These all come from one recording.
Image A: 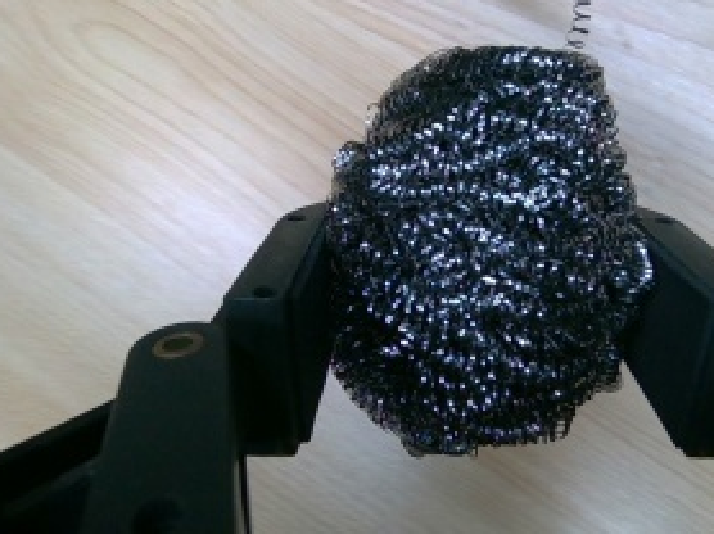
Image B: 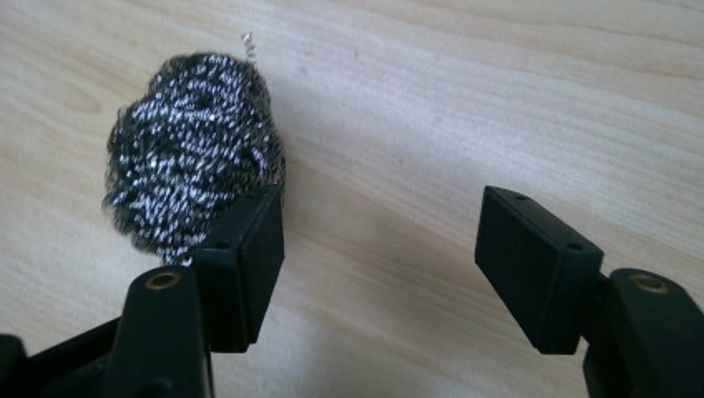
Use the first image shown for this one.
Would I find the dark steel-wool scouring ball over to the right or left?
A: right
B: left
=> A
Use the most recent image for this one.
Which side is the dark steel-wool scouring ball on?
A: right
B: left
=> B
